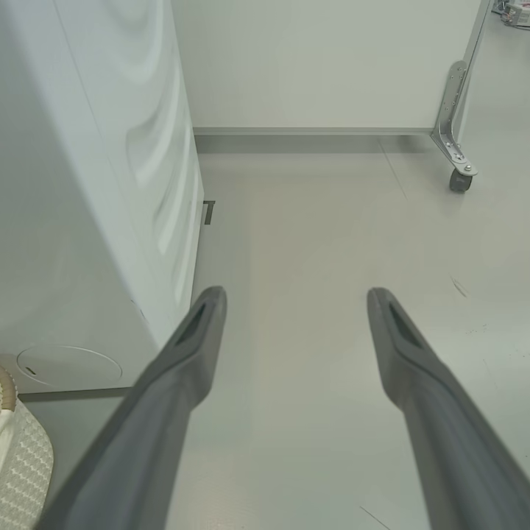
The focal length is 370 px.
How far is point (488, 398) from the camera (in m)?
0.469
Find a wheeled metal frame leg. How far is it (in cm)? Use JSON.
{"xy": [461, 179], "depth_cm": 79.5}
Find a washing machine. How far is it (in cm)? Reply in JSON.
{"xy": [9, 192], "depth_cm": 23.2}
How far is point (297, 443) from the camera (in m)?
0.424
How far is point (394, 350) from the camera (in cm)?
8.2
